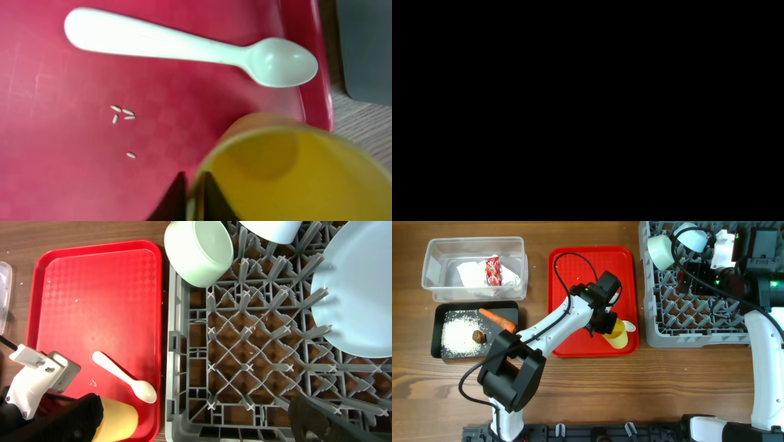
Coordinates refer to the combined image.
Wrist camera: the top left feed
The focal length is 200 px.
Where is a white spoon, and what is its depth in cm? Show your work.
Pixel: (183, 49)
Endpoints: (64, 30), (317, 69)
Apparent size = sqrt((317 - 64)^2 + (69 - 30)^2) = 256 px
True size: about 15.9 cm
Depth = focal length * true size / apparent size = 200 * 15.9 / 256 = 12.4 cm
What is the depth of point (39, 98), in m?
0.120
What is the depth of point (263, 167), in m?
0.132
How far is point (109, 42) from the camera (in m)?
0.115
